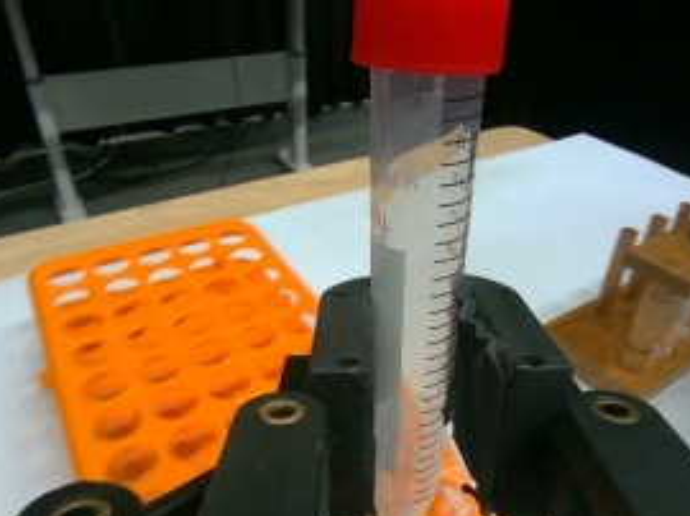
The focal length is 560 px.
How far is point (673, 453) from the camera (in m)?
0.06
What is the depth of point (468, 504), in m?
0.19
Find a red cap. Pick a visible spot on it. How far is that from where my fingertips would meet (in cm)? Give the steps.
Where the fingertips would meet: at (410, 344), depth ≈ 11.4 cm
Red cap: at (440, 37), depth ≈ 6.4 cm
Ahead = object depth − fingertip depth = 6.4 − 11.4 = -5.0 cm
Right of the fingertips ≈ -0.1 cm
Down from the fingertips ≈ -3.9 cm
Straight-line distance = √(ahead² + right² + down²) = √((-5.0)² + (-0.1)² + (-3.9)²) = 6.3 cm
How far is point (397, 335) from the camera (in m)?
0.09
